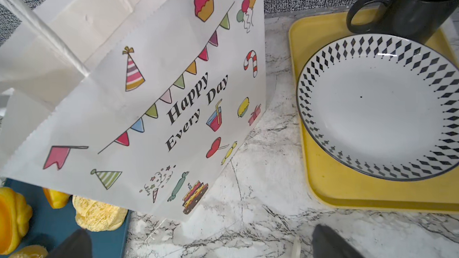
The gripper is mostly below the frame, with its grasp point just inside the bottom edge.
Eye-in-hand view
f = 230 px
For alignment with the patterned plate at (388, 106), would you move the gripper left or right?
right

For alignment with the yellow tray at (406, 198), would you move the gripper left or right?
right

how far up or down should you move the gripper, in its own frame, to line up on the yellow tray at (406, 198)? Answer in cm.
down by 13.0

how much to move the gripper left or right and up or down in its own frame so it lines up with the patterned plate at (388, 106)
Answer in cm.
right by 27.1, down by 5.1

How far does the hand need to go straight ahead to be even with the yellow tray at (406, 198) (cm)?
15.3

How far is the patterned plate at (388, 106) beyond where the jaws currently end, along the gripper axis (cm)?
24.3

